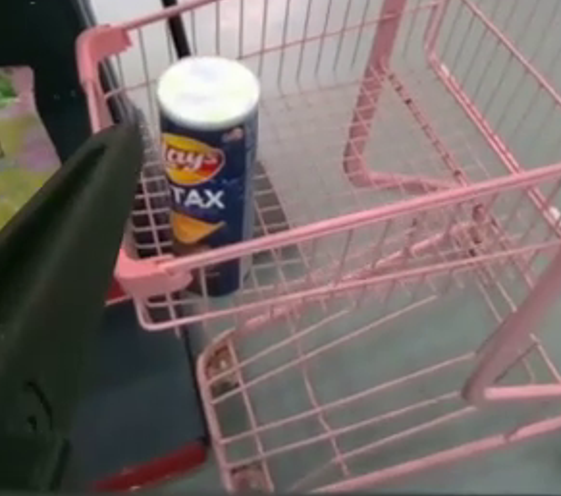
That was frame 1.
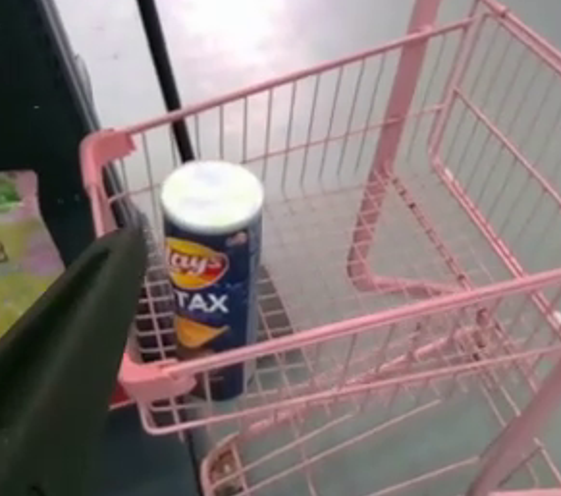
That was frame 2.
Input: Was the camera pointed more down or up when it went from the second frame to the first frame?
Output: down
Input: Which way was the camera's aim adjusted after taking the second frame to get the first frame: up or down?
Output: down
